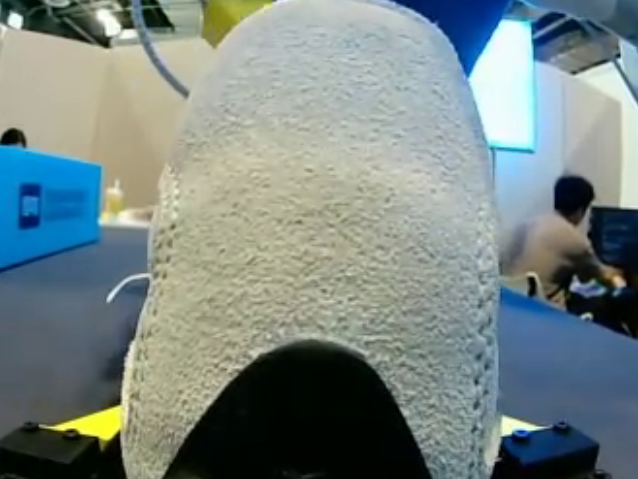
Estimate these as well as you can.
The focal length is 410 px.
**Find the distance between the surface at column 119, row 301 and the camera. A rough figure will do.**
322 mm

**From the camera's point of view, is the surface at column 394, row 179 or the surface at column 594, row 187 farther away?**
the surface at column 594, row 187

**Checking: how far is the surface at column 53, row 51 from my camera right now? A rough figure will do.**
2064 mm

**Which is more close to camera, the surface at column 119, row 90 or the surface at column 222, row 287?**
the surface at column 222, row 287

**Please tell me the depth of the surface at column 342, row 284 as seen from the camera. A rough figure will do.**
72 mm

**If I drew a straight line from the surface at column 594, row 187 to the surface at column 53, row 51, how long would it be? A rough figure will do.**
3732 mm

